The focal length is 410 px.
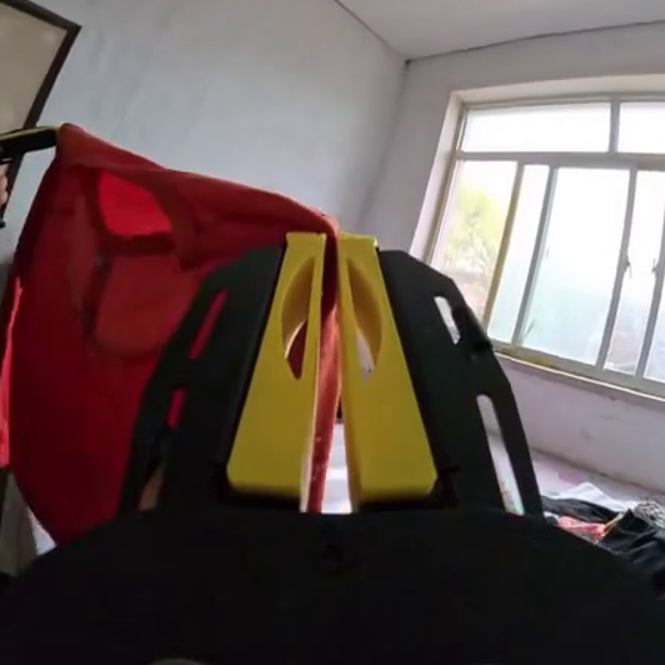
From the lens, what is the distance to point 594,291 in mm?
2493

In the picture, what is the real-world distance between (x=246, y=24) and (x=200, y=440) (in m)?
3.181

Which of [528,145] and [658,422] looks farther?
[528,145]

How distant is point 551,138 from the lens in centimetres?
267.7

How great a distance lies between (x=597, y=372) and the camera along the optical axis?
7.902ft

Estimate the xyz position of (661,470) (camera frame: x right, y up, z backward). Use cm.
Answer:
(183.9, -89.6, -192.5)

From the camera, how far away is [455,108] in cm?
314.7

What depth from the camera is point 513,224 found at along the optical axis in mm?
2924

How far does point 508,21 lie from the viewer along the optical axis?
237.4 centimetres

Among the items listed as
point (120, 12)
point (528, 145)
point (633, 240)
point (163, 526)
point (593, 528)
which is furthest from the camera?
point (528, 145)

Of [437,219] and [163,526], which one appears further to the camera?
[437,219]

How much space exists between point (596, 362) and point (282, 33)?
3245 millimetres

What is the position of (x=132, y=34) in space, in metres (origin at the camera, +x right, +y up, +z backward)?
(-1.258, 1.759, -1.912)

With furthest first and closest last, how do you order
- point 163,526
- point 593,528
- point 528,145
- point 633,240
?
1. point 528,145
2. point 633,240
3. point 593,528
4. point 163,526

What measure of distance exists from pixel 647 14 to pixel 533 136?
4.258 ft

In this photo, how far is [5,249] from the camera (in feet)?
6.517

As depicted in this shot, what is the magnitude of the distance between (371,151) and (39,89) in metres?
2.699

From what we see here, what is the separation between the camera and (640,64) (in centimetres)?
192.8

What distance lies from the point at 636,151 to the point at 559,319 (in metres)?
1.295

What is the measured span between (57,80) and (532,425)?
140.49 inches

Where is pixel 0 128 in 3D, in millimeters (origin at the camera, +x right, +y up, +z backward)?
(-1882, 1022, -1667)

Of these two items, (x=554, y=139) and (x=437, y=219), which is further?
(x=437, y=219)

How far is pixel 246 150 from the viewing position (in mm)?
2705
